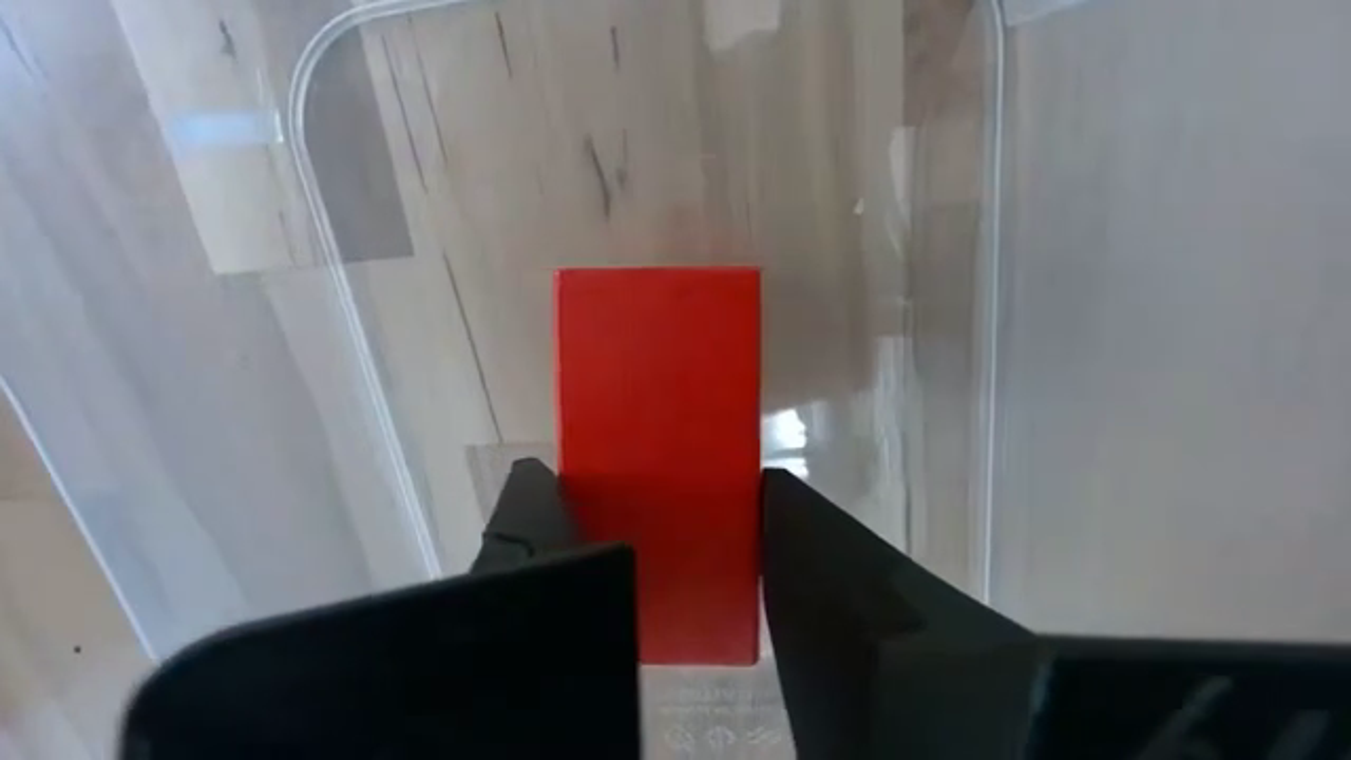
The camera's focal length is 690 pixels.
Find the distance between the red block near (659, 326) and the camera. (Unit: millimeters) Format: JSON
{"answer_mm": 95}
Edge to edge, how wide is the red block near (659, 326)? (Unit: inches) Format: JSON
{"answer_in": 1.1}
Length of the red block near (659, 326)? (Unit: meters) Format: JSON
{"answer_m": 0.056}
